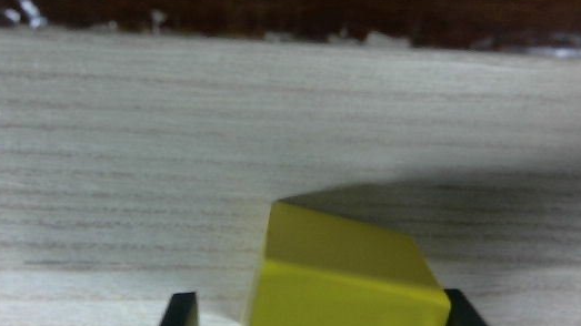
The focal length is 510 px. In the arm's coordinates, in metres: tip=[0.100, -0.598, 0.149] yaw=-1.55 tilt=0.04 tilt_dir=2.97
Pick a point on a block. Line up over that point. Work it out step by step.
Block: at (343, 308)
Where the gripper would land: (314, 312)
Error right in the image ~ 0.005 m
Error up in the image ~ 0.016 m
Image right, in the arm's axes = (cos(yaw), sin(yaw)) = (cos(-1.55), sin(-1.55)) = (0.021, -1.000)
Image up, in the arm's axes = (-sin(yaw), cos(yaw)) = (1.000, 0.021)
Move = error right * image right + error up * image up = 0.005 * (0.021, -1.000) + 0.016 * (1.000, 0.021) = (0.016, -0.005) m
Target = tip + move = (0.100, -0.598) + (0.016, -0.005) = (0.116, -0.603) m
Length of the move = sqrt(0.016**2 + (-0.005)**2) = 0.017 m
Lined up already (within 0.02 m)? 0.017 < 0.02, so yes
